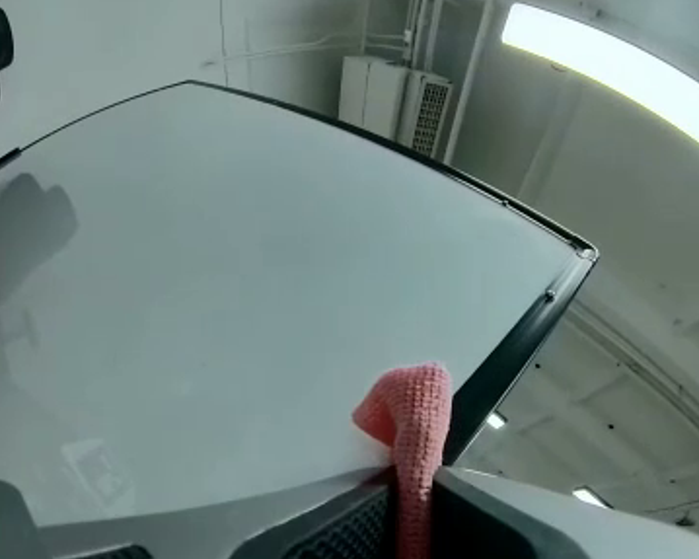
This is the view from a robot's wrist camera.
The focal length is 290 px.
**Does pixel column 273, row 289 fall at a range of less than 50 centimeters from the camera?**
yes

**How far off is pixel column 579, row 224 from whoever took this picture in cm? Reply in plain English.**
The depth of pixel column 579, row 224 is 164 centimeters.

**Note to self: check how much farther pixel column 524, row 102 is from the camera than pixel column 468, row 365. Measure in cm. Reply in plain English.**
From the camera, pixel column 524, row 102 is more distant than pixel column 468, row 365 by 148 centimeters.

